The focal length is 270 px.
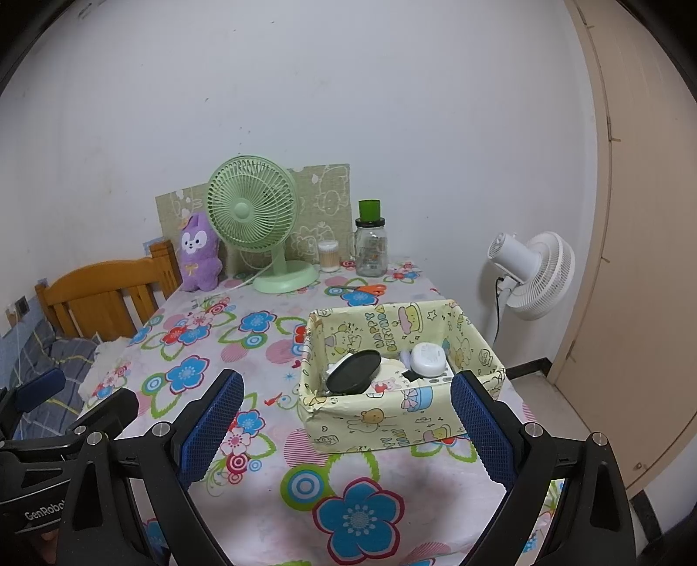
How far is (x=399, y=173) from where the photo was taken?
68.2 centimetres

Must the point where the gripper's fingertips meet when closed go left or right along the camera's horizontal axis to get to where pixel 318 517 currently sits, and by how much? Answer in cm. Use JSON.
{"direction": "left", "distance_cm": 2.7}

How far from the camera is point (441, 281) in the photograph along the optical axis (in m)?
0.848

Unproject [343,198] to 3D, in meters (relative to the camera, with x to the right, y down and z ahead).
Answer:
(-0.007, -0.274, 0.705)

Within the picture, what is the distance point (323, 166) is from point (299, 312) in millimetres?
404

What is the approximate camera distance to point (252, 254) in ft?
2.456

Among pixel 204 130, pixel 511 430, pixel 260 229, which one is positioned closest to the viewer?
pixel 511 430

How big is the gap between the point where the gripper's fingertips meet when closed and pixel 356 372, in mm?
163

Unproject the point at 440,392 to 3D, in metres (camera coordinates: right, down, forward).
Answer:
(0.080, 0.080, 0.209)

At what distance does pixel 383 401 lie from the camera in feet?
0.676

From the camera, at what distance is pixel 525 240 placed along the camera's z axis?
2.631ft

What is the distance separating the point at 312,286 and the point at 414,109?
1.865ft

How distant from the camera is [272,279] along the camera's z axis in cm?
63.9

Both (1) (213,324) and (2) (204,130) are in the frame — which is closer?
(1) (213,324)

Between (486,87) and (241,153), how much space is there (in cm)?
76.3

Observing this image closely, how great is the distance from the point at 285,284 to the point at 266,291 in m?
0.048

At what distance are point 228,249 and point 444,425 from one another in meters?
0.722

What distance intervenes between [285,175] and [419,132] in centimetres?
42.2

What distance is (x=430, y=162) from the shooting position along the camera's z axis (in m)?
0.671

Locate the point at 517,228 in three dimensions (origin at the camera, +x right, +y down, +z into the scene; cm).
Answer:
(59.6, -24.4, 78.0)

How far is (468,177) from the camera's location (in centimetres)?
69.5

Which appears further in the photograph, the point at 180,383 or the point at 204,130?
the point at 204,130

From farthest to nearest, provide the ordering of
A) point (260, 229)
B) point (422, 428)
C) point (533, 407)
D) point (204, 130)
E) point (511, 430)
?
point (533, 407), point (204, 130), point (260, 229), point (422, 428), point (511, 430)

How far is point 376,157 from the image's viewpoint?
0.657 m

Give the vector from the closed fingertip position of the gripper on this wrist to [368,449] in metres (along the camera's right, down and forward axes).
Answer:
(0.022, 0.121, 0.117)

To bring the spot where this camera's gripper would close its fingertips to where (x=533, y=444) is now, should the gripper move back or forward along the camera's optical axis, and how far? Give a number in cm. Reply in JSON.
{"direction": "back", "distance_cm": 7.3}

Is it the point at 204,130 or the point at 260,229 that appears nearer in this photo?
the point at 260,229
